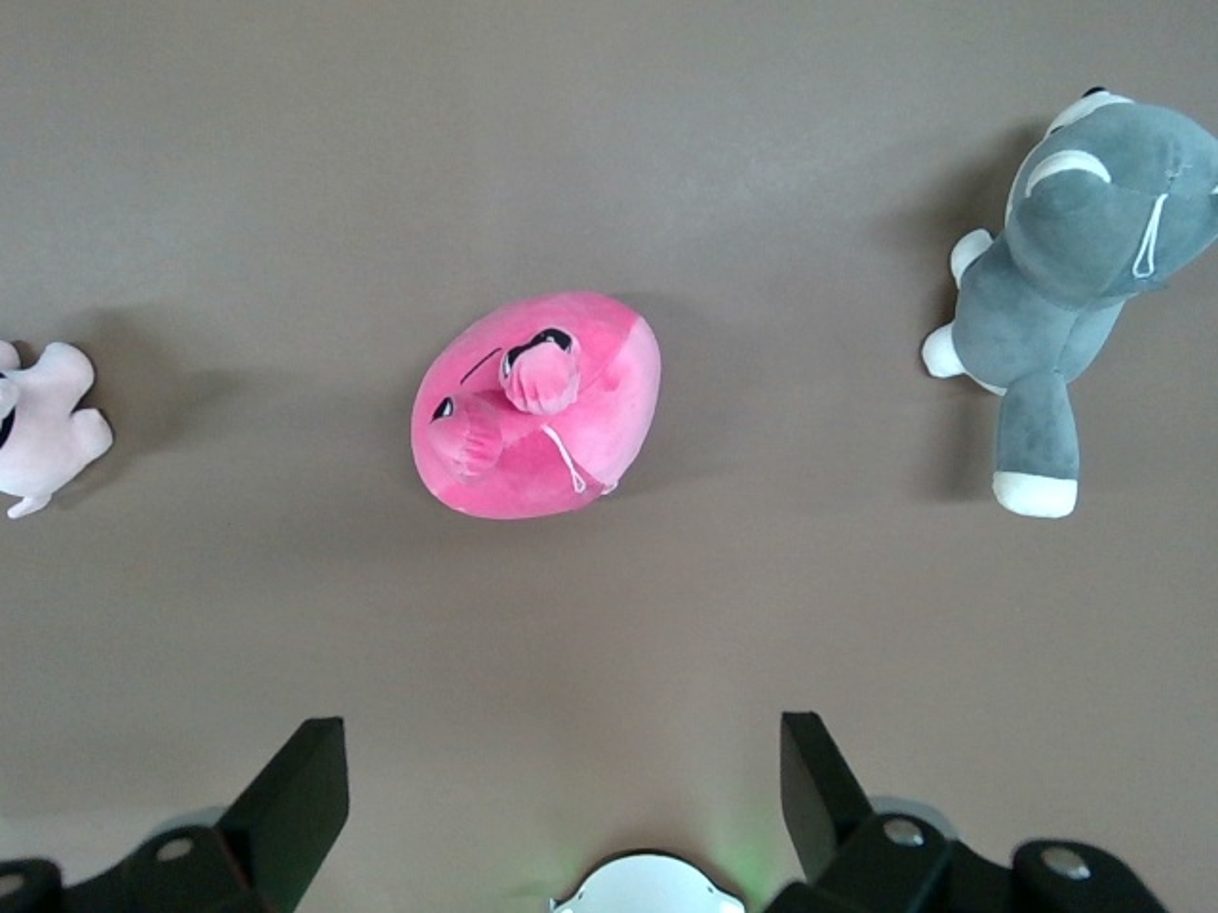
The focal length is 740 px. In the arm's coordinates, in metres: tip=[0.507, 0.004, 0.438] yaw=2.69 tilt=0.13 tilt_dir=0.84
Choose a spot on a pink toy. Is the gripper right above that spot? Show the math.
Pink toy: at (539, 419)
Going straight down, the gripper lands at: (609, 432)
Offset right in the image ≈ -0.041 m
Offset up in the image ≈ 0.014 m
Image right, in the arm's axes = (cos(yaw), sin(yaw)) = (cos(2.69), sin(2.69)) = (-0.900, 0.436)
Image up, in the arm's axes = (-sin(yaw), cos(yaw)) = (-0.436, -0.900)
Move = offset right × image right + offset up × image up = -0.041 × (-0.900, 0.436) + 0.014 × (-0.436, -0.900) = (0.031, -0.030) m
Target = tip + move = (0.507, 0.004) + (0.031, -0.030) = (0.538, -0.026) m
Distance to move = √(0.031² + (-0.030)²) = 0.043 m
Lined up (within 0.02 m)? 0.043 ≥ 0.02, so no
